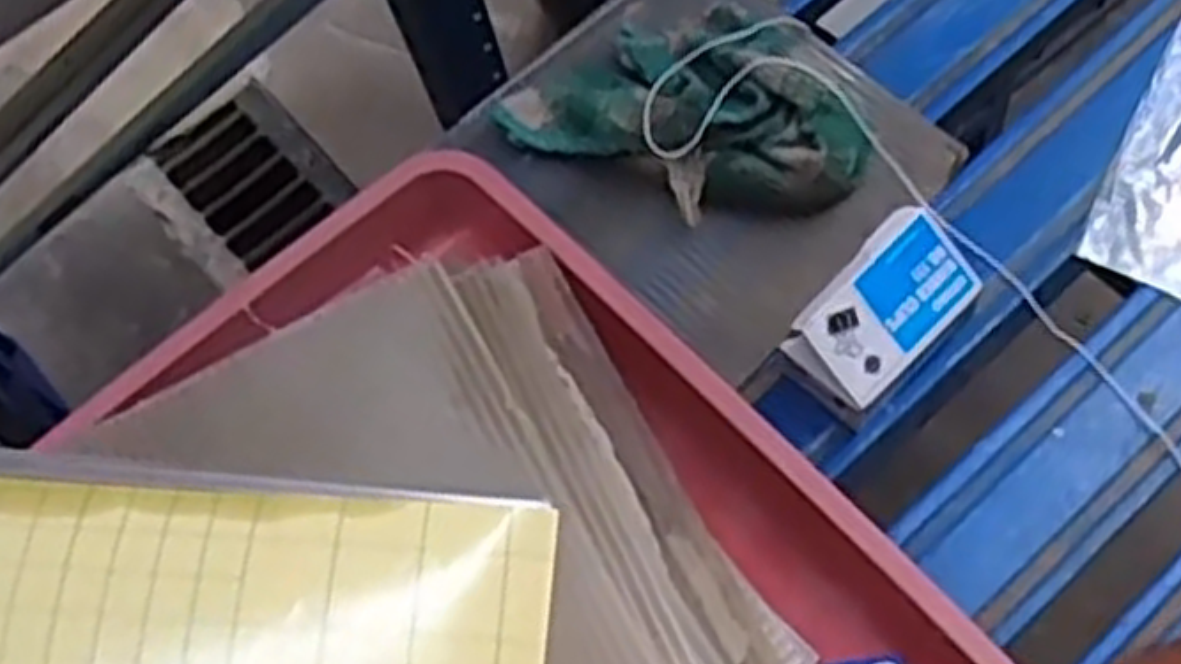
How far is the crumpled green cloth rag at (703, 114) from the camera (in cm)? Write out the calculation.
Endpoints: (492, 121), (803, 38)
Physical span ≈ 16.5 cm
Apparent span = √((803 - 492)² + (121 - 38)²) = 322 px
Focal length ≈ 1300 px
Depth = focal length × physical span / apparent span = 1300 × 16.5 / 322 = 66.6 cm
